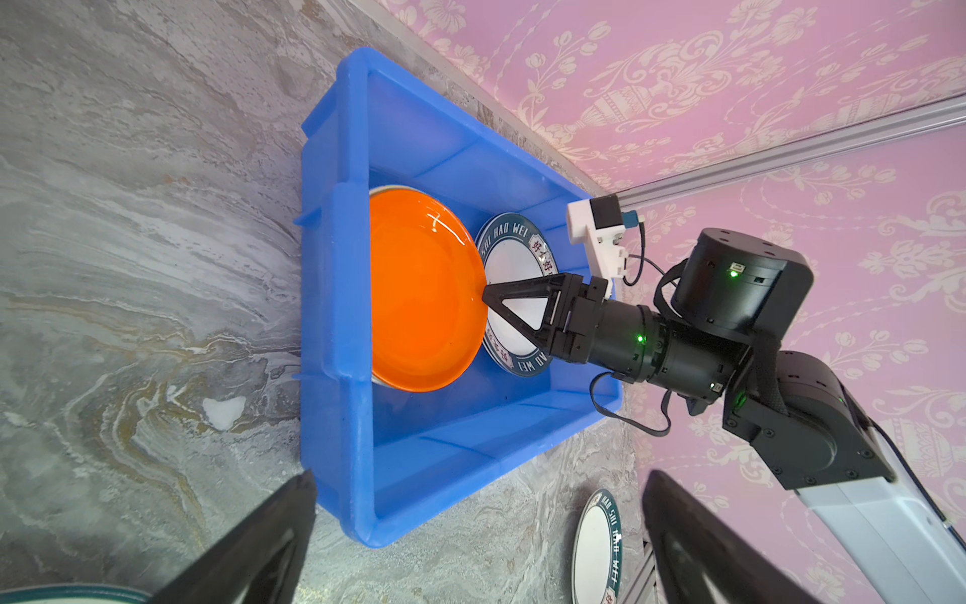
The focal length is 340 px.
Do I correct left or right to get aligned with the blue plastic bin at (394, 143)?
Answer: Confirmed: left.
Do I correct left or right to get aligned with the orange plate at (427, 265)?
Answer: Confirmed: left.
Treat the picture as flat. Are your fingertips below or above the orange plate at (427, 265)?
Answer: The fingertips appear below the orange plate at (427, 265) in the picture.
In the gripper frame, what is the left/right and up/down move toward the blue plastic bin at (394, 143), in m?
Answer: Move 0.061 m left and 0.070 m up.
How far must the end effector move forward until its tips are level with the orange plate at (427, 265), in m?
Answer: 0.208 m along the approach axis.
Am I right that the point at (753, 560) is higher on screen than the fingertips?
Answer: No.
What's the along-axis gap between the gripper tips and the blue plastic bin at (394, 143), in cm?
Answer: Approx. 21.5 cm.
